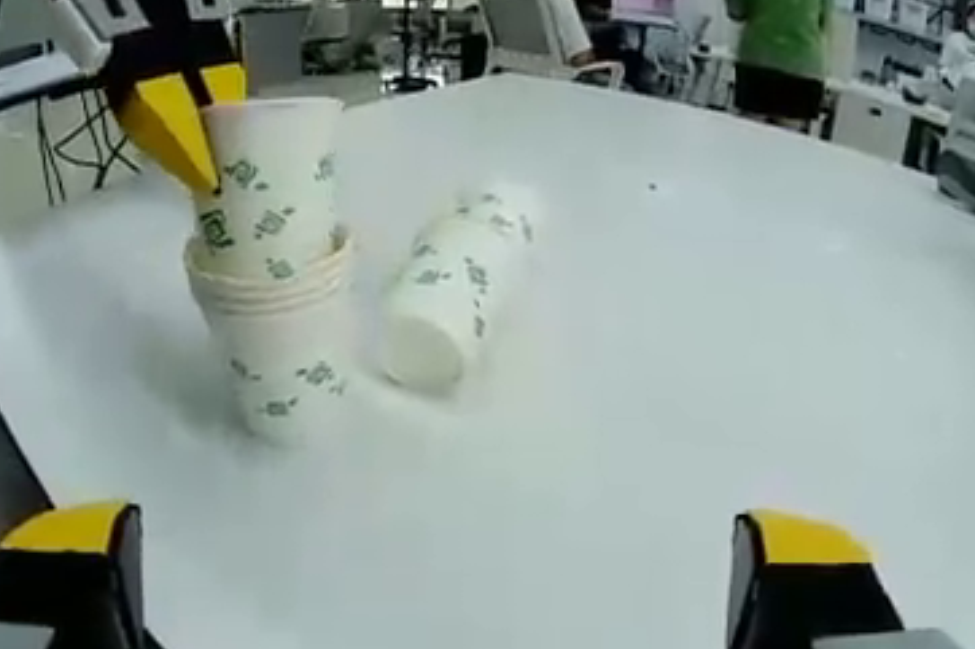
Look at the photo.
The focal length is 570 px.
From where this photo was taken, how far away is the paper cup at pixel (265, 224)? Roughly is fine. Say it as you would aloud.
Answer: eight inches
The paper cup at pixel (265, 224) less wide than 0.7 inches?
Answer: nope
